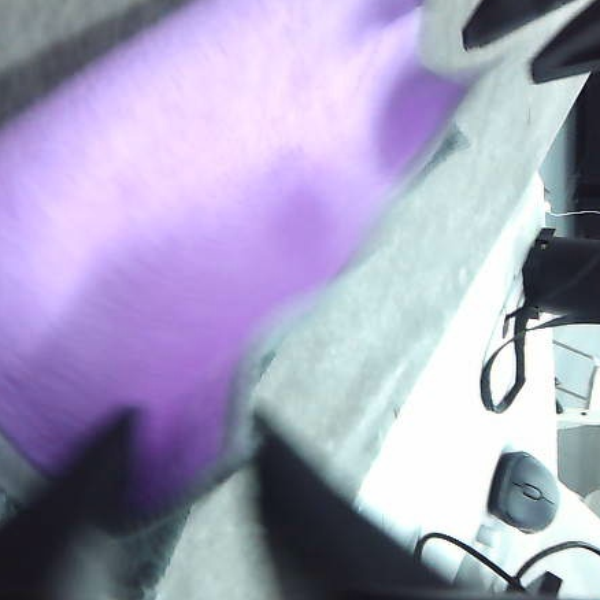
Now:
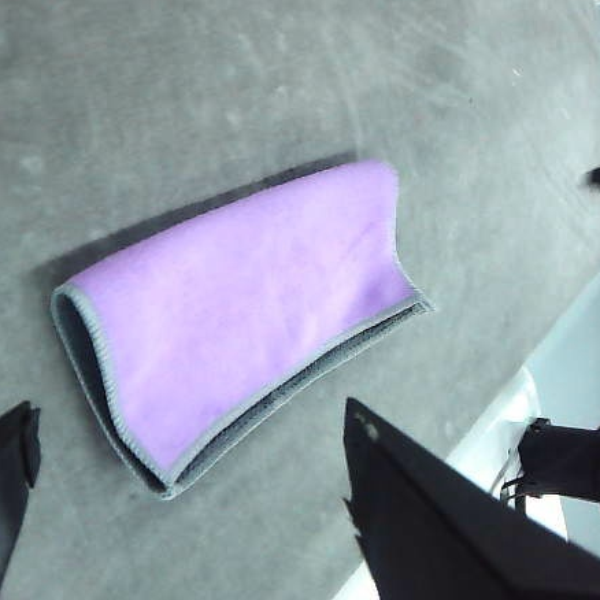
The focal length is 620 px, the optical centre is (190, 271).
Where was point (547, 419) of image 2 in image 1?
[553, 230]
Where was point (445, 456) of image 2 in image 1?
[456, 310]
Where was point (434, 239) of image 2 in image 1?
[466, 18]
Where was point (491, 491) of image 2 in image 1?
[493, 331]
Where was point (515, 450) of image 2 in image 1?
[519, 273]
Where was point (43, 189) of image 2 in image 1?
out of view
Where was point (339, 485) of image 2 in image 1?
[348, 399]
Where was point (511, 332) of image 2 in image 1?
[530, 132]
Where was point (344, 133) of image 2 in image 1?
out of view
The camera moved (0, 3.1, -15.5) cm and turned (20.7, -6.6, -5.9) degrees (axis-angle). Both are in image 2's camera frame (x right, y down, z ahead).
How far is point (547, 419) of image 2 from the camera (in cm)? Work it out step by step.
Same point in image 1: (553, 230)
Lens distortion: small
With the camera's turn undone = (553, 230) rotated by (-20.7, 6.6, 5.9) degrees = (672, 514)
Parallax in x = 672 - 547 = 125 px
Pixels from centre = 672 - 190 = 482 px
Depth = (focal length * move right - pixels from centre * move ahead) / parallax = (620 * 0 - 482 * (-15.5)) / 125 = (0 - (-7471)) / 125 = 7471 / 125 = 59.8 cm
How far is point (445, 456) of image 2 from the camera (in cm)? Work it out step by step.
Same point in image 1: (456, 310)
Lens distortion: small
With the camera's turn undone = (456, 310) rotated by (-20.7, 6.6, 5.9) degrees = (562, 599)
Parallax in y = 599 - 456 = 143 px
Pixels from centre = 599 - 271 = 328 px
Depth = (focal length * move down - pixels from centre * move ahead) / parallax = (620 * 3.1 - 328 * (-15.5)) / 143 = (1922 - (-5084)) / 143 = 7006 / 143 = 49.0 cm
